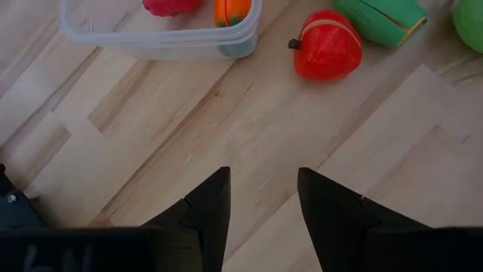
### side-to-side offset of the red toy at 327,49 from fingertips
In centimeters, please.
right: 5.9 centimetres

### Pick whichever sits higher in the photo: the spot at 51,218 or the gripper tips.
the gripper tips

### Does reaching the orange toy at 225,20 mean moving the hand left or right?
left

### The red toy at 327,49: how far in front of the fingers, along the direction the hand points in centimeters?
11.6 centimetres

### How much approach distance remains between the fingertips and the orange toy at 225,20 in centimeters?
15.7 centimetres

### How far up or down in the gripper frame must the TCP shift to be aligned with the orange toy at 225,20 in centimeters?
up: 8.2 centimetres

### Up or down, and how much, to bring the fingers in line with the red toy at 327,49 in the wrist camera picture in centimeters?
up: 5.6 centimetres

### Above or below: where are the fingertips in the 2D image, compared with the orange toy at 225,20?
below

